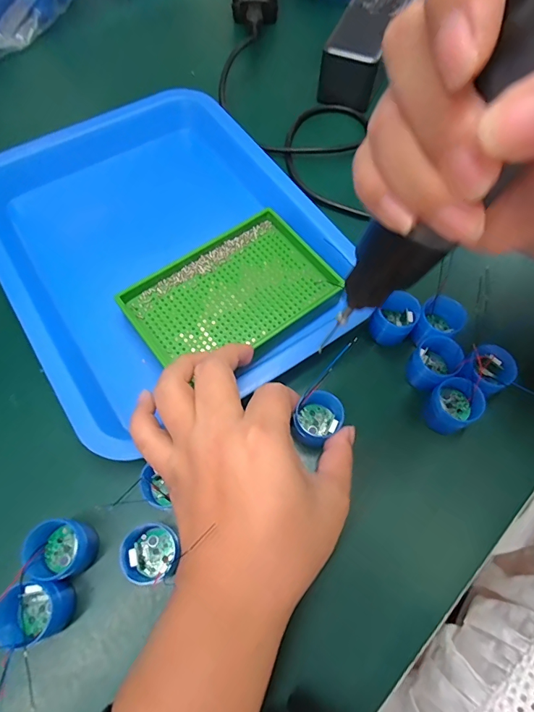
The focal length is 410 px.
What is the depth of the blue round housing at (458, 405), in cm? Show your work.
Endpoints: (424, 406), (486, 406)
True size ≈ 4.0 cm
Size in the image = 486 − 424 = 62 px
Distance from the camera = focal length × true size ÷ size in the image = 410 × 4.0 ÷ 62 = 26.5 cm
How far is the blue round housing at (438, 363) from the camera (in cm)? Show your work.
Endpoints: (454, 341), (410, 385)
True size ≈ 4.2 cm
Size in the image = √((454 − 410)² + (385 − 341)²) = 62 px
Distance from the camera = focal length × true size ÷ size in the image = 410 × 4.2 ÷ 62 = 27.8 cm
